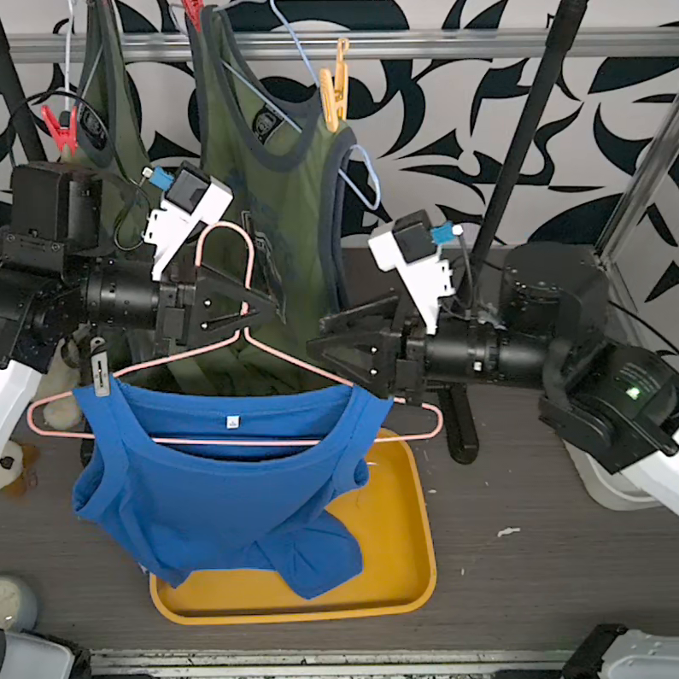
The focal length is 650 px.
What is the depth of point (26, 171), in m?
0.47
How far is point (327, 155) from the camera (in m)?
0.62
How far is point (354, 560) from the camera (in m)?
0.85
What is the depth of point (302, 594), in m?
0.83
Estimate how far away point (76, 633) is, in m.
0.82
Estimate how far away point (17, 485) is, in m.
0.93
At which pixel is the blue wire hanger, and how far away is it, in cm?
(359, 171), 115.8 cm
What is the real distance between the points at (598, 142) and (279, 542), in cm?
84.9
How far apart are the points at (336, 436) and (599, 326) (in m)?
0.26
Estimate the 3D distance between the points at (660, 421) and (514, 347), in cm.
11.0
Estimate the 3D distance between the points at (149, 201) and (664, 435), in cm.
40.6
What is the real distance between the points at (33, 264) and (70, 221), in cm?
4.3
